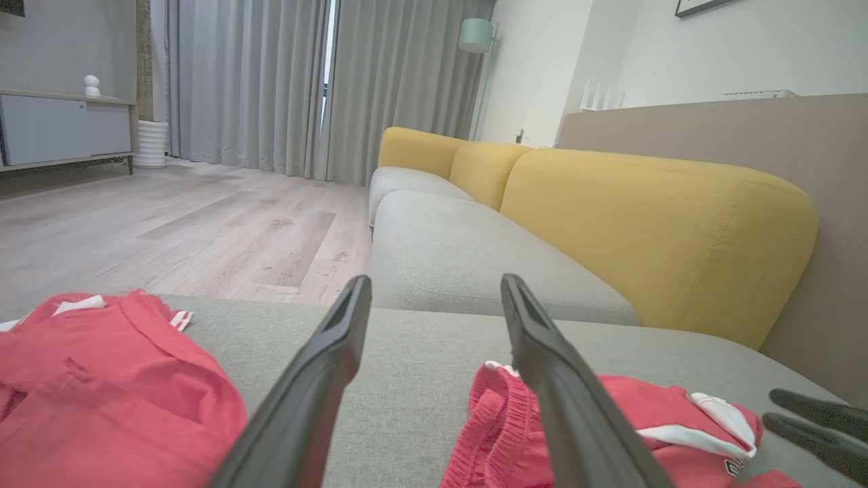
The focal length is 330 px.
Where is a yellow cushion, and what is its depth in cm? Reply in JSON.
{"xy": [692, 232], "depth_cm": 68.5}
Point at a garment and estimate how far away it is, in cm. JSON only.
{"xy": [125, 415], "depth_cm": 17.3}
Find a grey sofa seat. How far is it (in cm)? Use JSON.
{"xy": [402, 415], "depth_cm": 25.9}
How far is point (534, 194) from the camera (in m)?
1.365
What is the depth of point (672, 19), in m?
1.448
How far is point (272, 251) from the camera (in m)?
1.473
